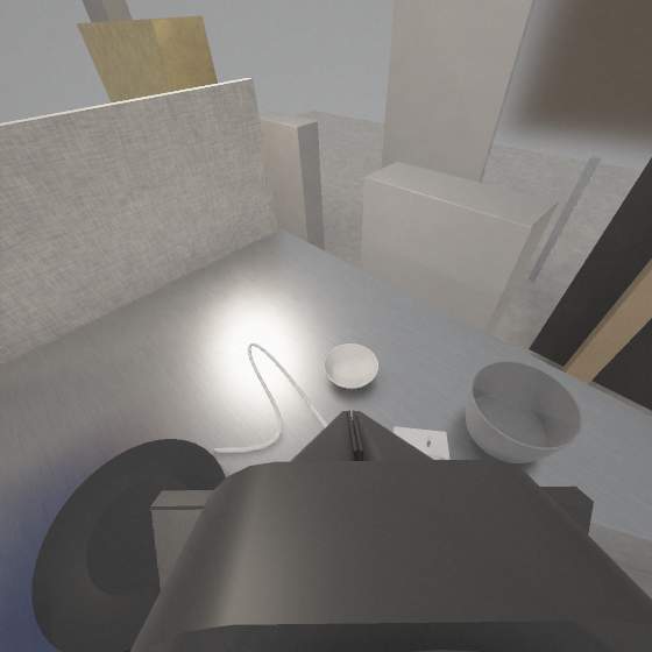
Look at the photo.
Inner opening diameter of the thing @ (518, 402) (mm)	130 millimetres
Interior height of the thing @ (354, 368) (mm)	20 millimetres
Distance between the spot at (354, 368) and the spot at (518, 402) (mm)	266 millimetres
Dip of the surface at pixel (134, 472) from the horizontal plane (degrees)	18 deg
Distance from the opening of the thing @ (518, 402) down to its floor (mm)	70 millimetres
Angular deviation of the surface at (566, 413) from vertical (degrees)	7 deg
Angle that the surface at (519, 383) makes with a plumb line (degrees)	10 deg
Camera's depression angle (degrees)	45 deg
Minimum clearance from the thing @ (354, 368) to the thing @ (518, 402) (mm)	141 millimetres
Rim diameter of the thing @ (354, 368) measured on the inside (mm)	91 millimetres
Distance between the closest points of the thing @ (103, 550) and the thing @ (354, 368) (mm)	206 millimetres
